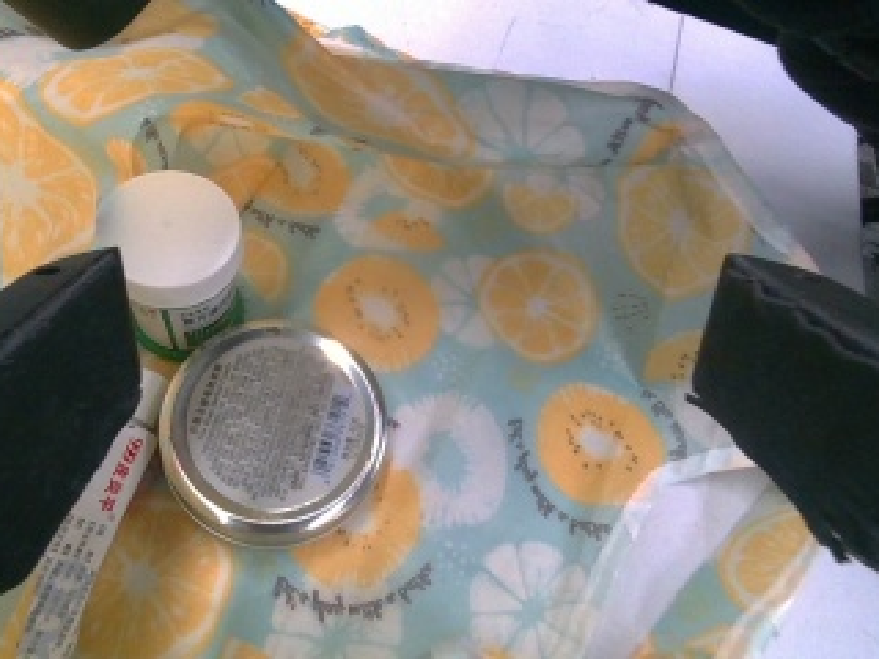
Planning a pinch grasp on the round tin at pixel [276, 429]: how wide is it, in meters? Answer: 0.068 meters
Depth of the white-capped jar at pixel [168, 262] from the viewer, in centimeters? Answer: 17.2 centimeters
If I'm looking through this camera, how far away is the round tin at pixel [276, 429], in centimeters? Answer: 18.1 centimeters
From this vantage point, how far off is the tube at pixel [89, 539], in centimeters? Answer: 16.9 centimeters
